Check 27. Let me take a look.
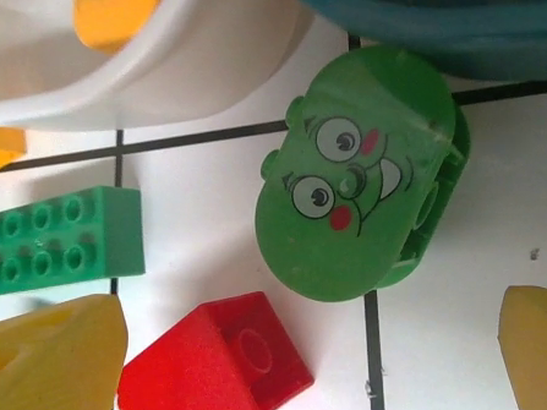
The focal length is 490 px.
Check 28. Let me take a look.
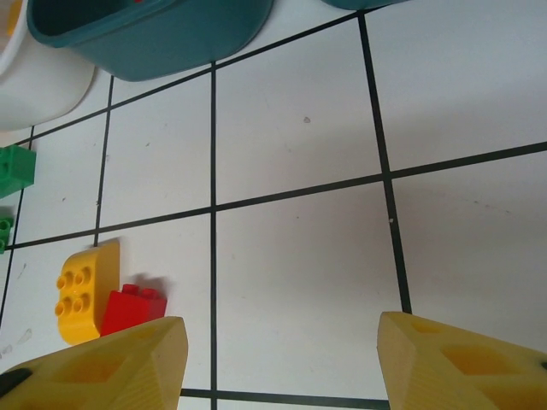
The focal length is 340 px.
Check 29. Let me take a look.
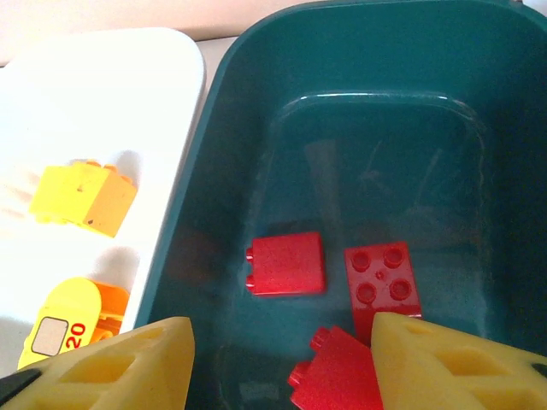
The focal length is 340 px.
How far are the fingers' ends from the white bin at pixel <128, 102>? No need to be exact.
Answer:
Something like 24 cm.
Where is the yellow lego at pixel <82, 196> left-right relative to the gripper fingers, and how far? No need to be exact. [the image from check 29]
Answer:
12 cm left to line up with the yellow lego at pixel <82, 196>.
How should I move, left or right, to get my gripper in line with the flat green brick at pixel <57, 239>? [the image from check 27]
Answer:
Hmm, left.
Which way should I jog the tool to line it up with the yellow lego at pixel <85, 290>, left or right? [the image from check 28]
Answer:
Left, I think.
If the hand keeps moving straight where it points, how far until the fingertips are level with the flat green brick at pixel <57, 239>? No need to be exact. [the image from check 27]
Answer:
Around 7 cm forward.
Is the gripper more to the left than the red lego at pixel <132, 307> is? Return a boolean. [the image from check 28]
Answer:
false
